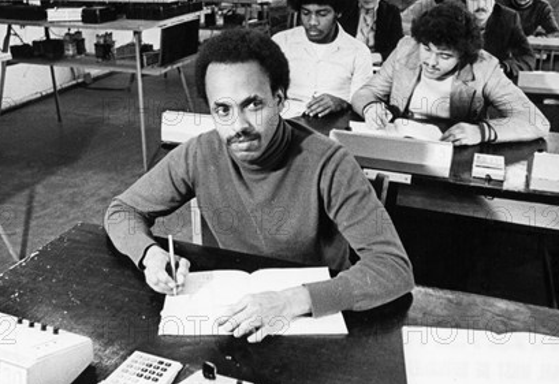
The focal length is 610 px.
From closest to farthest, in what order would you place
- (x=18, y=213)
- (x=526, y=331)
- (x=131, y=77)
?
(x=526, y=331), (x=18, y=213), (x=131, y=77)

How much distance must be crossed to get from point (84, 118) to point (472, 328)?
4279mm

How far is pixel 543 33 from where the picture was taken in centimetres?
493

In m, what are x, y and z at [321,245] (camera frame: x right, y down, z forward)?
(0.10, 0.12, 1.43)

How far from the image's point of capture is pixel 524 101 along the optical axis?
2.29 m

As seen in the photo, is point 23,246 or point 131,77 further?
point 131,77

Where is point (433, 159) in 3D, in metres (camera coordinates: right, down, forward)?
(0.46, -0.10, 1.86)

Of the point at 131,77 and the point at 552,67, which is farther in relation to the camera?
the point at 131,77

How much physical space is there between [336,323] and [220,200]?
1.46 ft

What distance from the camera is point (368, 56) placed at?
9.37 ft

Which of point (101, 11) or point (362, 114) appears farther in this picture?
point (101, 11)

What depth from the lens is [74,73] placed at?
5.83 m

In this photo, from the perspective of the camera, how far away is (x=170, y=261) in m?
1.23

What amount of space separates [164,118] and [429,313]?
134 centimetres

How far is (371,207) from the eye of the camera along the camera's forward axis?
1.28 metres

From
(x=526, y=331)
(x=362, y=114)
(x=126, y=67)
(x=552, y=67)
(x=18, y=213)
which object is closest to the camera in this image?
(x=526, y=331)

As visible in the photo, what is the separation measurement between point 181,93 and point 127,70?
199 cm

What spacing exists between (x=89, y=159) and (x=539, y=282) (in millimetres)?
2728

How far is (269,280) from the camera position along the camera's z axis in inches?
47.5

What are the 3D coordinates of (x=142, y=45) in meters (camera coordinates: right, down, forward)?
(-0.89, -0.95, 3.89)

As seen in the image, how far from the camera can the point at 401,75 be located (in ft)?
8.26

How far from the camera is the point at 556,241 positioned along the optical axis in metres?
2.80

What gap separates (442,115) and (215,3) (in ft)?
12.0
